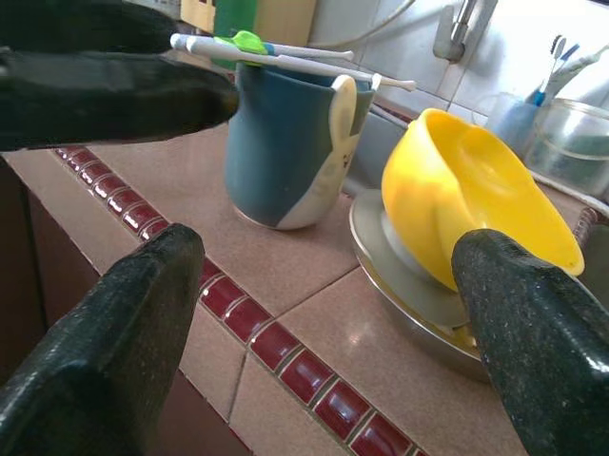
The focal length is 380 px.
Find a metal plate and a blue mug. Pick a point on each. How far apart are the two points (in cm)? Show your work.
Metal plate: pixel (449, 342), depth ~ 16.6 cm
Blue mug: pixel (295, 128), depth ~ 19.8 cm
Gap across the image ~ 12.1 cm
Depth gap = 19.8 - 16.6 = 3.2 cm
Total distance = sqrt(gap across the image**2 + depth gap**2) = sqrt(12.1**2 + 3.2**2) = 12.5 cm
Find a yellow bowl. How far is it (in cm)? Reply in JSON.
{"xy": [453, 180], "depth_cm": 15.4}
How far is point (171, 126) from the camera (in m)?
0.133
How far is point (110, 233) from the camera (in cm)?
23.1
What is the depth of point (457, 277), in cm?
9.8
